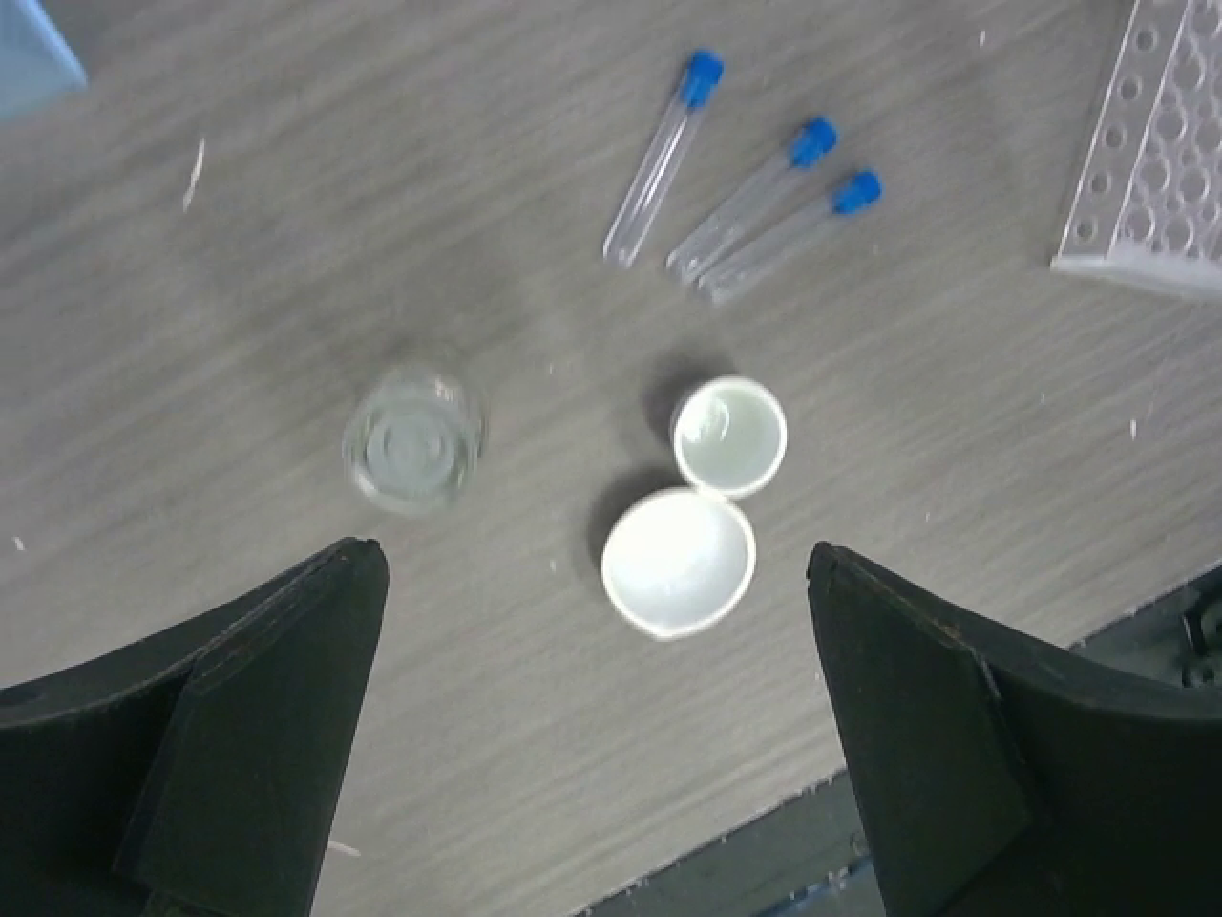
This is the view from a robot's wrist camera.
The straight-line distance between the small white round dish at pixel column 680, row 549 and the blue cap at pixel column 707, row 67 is 7.5 in.
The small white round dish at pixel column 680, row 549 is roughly 2.6 in across.
